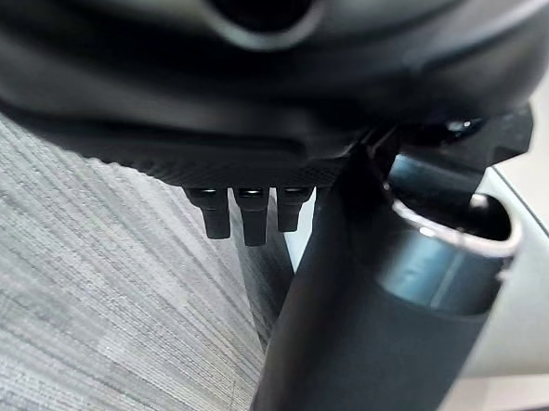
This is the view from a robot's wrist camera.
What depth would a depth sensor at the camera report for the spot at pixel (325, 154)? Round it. about 7 cm
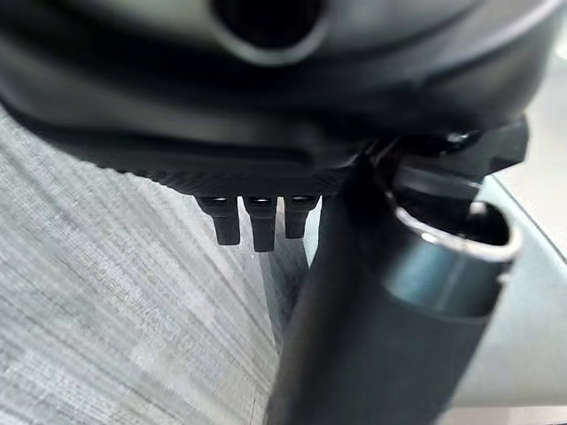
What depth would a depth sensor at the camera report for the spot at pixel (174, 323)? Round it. about 34 cm
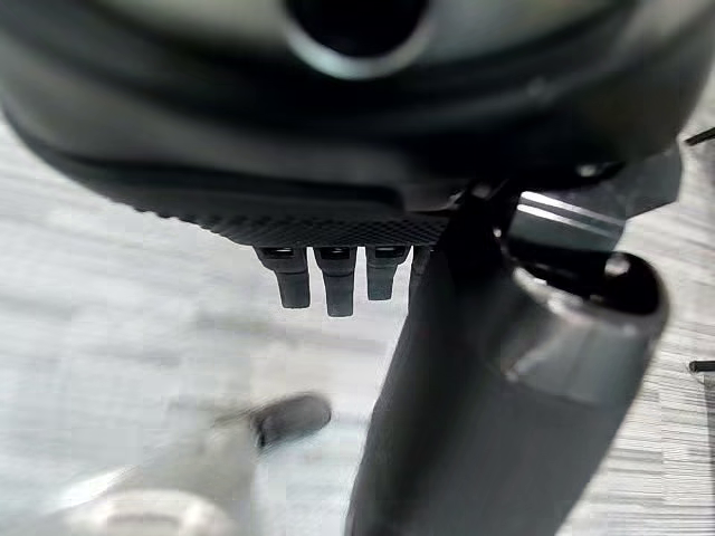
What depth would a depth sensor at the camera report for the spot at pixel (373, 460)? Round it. about 8 cm
